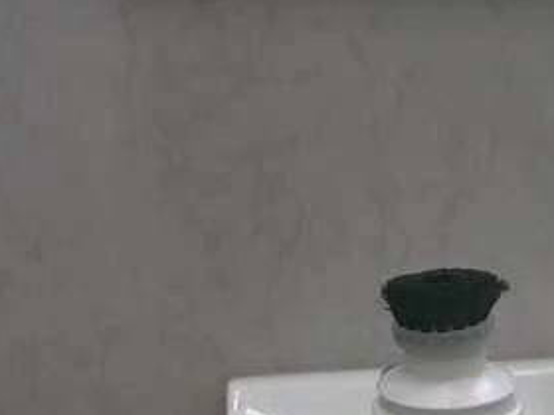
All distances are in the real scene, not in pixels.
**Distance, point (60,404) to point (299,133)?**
Approx. 23.5 cm.

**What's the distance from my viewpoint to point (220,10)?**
Approx. 50.4 cm.

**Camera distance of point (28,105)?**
Approx. 50.6 cm.

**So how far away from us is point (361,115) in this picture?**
Approx. 51.3 cm.

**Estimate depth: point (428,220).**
Approx. 52.0 cm.

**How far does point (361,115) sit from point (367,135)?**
Approx. 1.3 cm.

